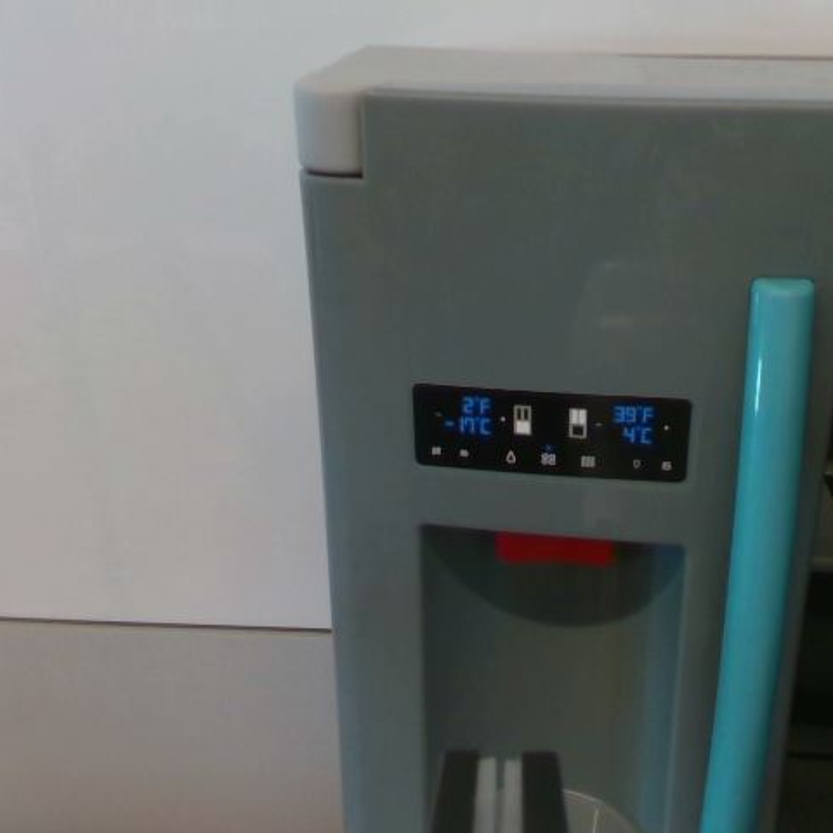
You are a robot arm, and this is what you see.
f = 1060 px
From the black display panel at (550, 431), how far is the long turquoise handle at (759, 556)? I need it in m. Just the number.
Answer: 0.077
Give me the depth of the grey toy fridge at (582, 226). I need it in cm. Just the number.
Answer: 31.4
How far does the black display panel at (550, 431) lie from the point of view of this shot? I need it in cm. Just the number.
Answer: 34.2
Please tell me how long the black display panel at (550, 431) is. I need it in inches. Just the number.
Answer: 3.5
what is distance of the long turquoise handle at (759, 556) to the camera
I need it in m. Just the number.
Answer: 0.337
